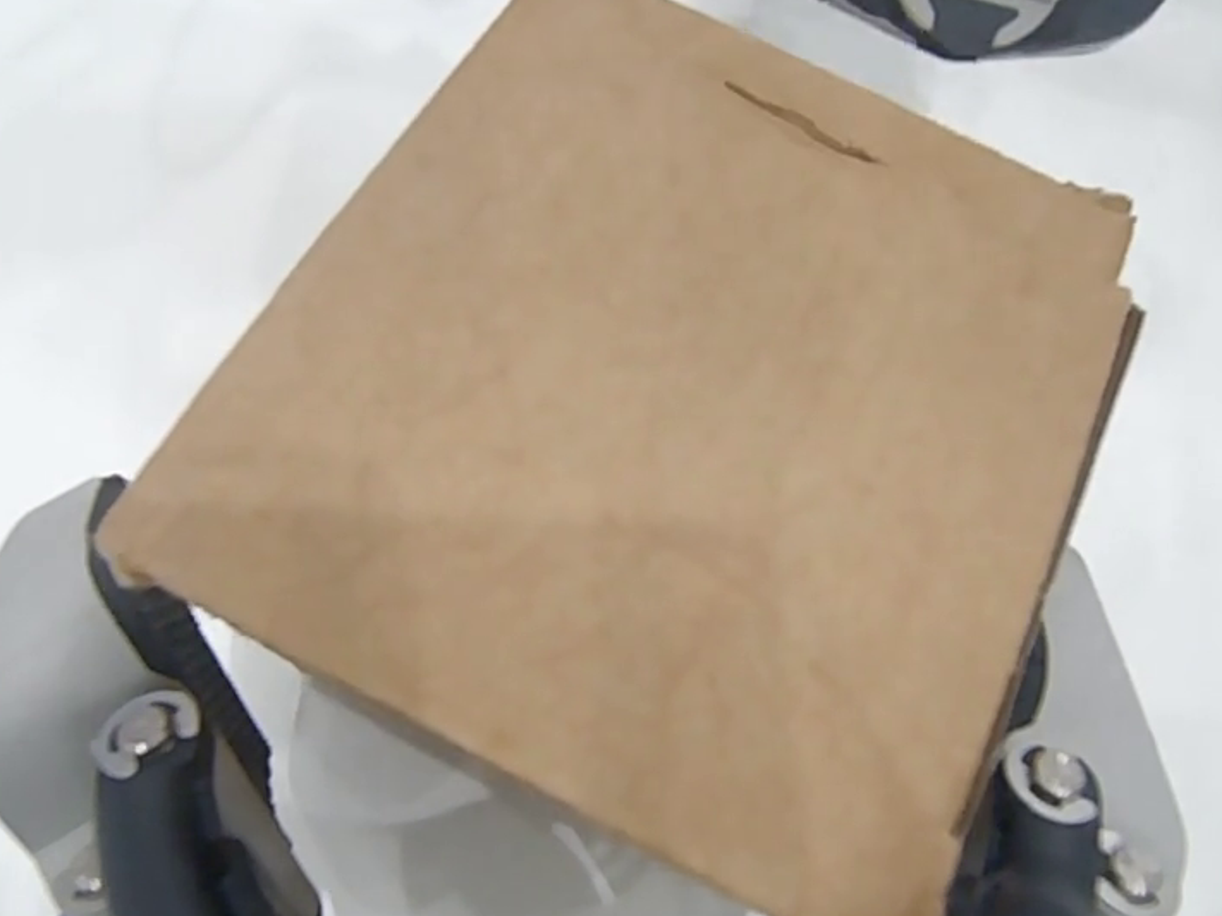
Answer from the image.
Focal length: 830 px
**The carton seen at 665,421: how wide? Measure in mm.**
86

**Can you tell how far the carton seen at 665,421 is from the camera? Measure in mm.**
83

